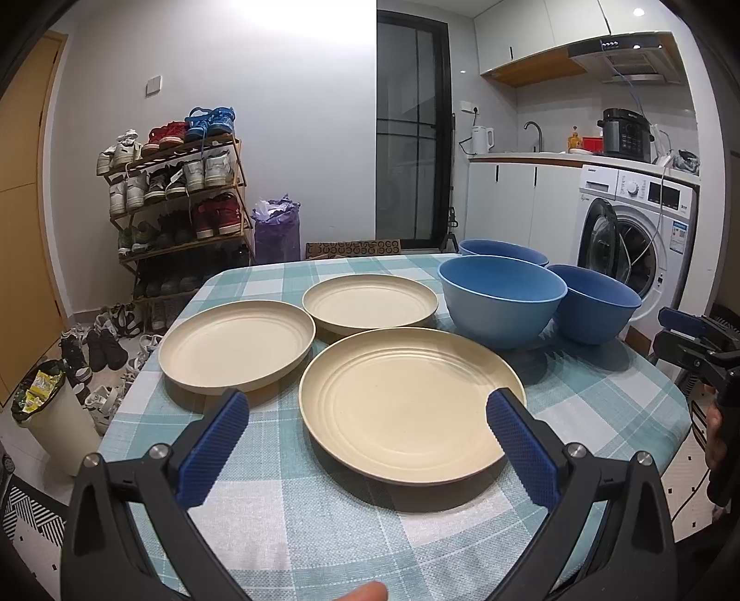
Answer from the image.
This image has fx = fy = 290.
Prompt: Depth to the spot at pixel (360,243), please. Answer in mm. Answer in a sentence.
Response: The spot at pixel (360,243) lies at roughly 1415 mm from the camera.

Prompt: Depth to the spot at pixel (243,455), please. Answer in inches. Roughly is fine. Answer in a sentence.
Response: Seen from the camera, the spot at pixel (243,455) lies at a depth of 7 in.

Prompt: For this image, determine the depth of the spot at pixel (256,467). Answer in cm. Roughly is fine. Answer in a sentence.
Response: The camera sees the spot at pixel (256,467) at a depth of 18 cm.

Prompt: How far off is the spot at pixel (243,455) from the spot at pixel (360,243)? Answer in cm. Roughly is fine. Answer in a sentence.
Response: A straight line from the spot at pixel (360,243) to the spot at pixel (243,455) would be 130 cm long.

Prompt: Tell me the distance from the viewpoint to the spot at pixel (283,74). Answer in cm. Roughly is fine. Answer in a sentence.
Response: Looking through the camera, the spot at pixel (283,74) is about 99 cm away.

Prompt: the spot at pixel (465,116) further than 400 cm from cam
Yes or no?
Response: no

